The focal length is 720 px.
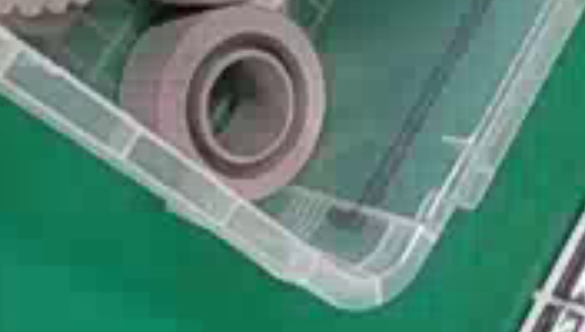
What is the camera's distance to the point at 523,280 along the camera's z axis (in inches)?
24.12

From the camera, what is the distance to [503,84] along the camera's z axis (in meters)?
0.336

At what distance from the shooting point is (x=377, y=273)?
31.5 cm

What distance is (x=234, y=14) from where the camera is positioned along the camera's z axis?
0.346 metres

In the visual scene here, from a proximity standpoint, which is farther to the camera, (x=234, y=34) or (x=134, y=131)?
(x=234, y=34)

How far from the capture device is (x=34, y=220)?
355mm

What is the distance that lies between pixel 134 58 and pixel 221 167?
0.070 meters

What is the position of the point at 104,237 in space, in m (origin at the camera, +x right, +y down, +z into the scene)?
(-0.102, 0.039, 0.380)

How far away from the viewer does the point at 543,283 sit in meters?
0.624

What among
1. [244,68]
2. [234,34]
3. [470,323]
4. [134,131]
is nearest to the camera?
[134,131]

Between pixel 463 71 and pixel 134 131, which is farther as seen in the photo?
pixel 463 71

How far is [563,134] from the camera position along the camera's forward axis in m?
0.610

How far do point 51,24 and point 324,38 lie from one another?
19.2cm

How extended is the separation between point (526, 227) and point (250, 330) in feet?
0.870

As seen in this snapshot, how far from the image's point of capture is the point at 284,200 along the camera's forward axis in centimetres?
38.5

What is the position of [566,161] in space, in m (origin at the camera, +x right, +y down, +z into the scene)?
(0.219, -0.003, 0.618)

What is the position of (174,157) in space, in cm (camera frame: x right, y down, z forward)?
(-4.0, -0.3, 24.1)

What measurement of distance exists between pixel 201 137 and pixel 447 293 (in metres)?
0.286

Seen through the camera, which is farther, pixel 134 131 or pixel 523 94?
pixel 523 94

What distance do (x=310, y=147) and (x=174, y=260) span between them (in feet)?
0.336

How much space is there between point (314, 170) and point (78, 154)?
0.125 meters

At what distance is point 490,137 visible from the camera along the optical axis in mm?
343

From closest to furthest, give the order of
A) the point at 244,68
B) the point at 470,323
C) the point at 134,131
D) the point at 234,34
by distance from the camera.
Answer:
the point at 134,131, the point at 234,34, the point at 244,68, the point at 470,323
